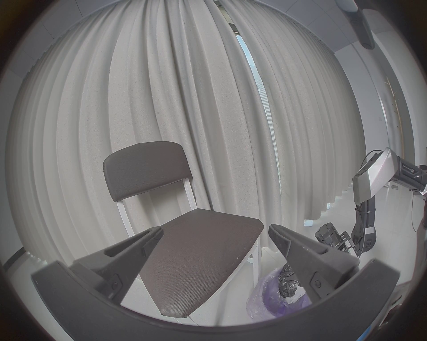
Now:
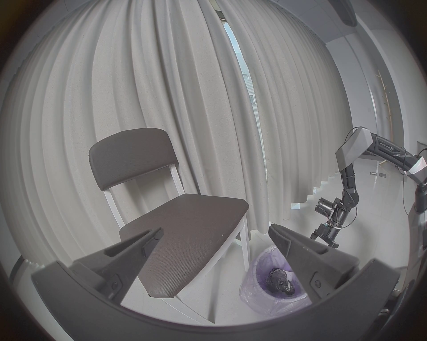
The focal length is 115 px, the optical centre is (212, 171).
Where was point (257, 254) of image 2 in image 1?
[267, 272]
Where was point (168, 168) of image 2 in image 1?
[181, 182]
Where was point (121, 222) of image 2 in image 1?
[132, 234]
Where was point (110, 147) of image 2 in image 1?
[125, 159]
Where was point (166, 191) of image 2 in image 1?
[178, 204]
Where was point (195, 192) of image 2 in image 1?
[208, 208]
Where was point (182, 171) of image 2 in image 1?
[195, 185]
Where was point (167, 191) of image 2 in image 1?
[179, 205]
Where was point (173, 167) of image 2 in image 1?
[186, 181]
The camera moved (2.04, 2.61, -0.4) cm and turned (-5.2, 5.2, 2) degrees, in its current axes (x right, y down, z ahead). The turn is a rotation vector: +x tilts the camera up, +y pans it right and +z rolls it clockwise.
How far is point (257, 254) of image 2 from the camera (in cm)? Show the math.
In image 1: (267, 272)
Lens distortion: too large to triangulate
Depth ≈ 57.4 cm
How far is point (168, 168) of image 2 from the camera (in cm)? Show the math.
In image 1: (181, 182)
Lens distortion: small
With the camera's turn undone = (181, 182) rotated by (5.2, -5.2, -2) degrees = (170, 173)
Disparity in y = 173 - 168 = 5 px, too small to triangulate
Depth ≈ 61.4 cm
